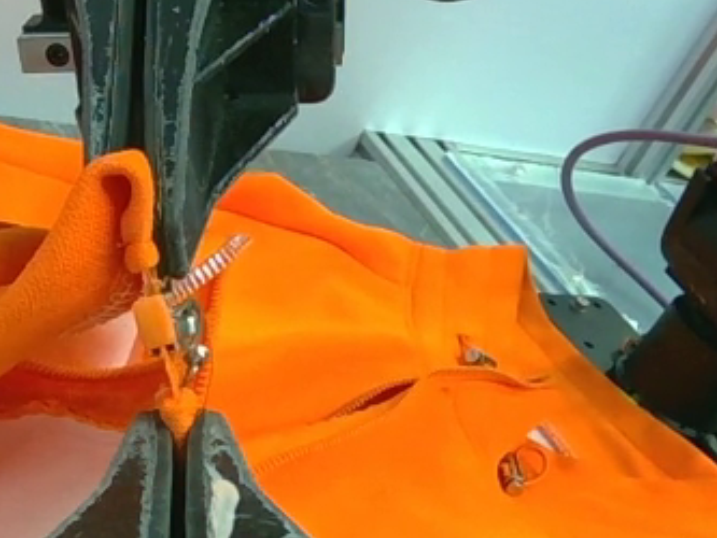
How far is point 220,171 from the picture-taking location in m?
0.19

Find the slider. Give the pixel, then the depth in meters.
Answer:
(188, 334), 0.147 meters

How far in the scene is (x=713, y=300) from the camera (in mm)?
502

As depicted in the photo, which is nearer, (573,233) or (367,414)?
(367,414)

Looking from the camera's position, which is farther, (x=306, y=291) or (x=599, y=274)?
(x=599, y=274)

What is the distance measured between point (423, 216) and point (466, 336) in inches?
6.14

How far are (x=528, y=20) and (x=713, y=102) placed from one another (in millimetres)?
224

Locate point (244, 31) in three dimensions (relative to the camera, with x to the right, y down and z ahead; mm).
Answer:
(-24, -49, 193)

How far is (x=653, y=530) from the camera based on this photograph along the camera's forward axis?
0.45m

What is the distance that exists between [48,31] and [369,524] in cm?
23.9

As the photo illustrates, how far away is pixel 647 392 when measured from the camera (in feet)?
1.80

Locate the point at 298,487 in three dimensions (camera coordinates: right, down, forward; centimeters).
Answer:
(-2.5, 8.8, 37.2)

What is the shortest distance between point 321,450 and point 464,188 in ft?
1.27

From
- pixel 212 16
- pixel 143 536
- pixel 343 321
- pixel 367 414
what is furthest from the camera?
pixel 343 321

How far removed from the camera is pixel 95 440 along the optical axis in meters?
0.36

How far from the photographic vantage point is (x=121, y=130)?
0.15 m

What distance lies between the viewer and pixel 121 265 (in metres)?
0.15

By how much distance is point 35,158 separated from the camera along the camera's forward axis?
0.44m
